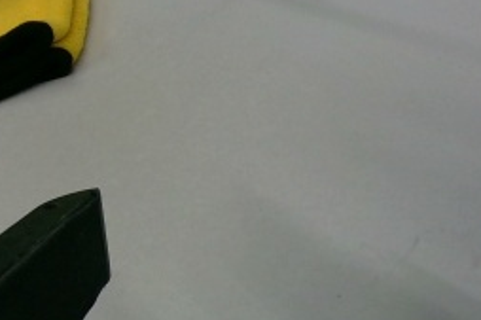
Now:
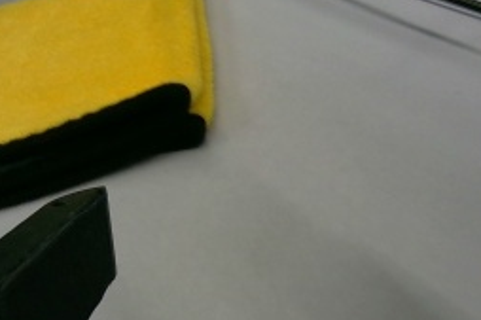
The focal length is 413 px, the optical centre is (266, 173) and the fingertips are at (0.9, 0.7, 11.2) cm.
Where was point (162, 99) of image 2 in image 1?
[30, 35]
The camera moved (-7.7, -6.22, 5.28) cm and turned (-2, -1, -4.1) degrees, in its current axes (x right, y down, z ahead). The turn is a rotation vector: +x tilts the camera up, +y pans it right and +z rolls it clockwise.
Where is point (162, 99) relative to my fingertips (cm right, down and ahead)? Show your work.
Match in image 1: (30, 35)
Lens distortion: small
With the camera's turn undone = (30, 35) rotated by (2, 1, 4.1) degrees = (47, 4)
Parallax in x = 47 - 162 = -115 px
Pixels from centre = 47 - 266 = -219 px
Depth = (focal length * move right - pixels from centre * move ahead) / parallax = (413 * (-7.7) - (-219) * 5.28) / (-115) = (-3180.1 - (-1156.32)) / (-115) = -2023.78 / (-115) = 17.6 cm
Right of the camera = (x - centre x) * depth / focal length = (162 - 266) * 17.6 / 413 = -4.4 cm
Down from the camera = (y - centre y) * depth / focal length = (99 - 173) * 17.6 / 413 = -3.2 cm
From the fingertips = (right, down, depth) - fingertips = (-4.4, -3.2, 17.6) - (0.9, 0.7, 11.2) = (-5.3, -3.9, 6.4) cm
Between the fingers? no
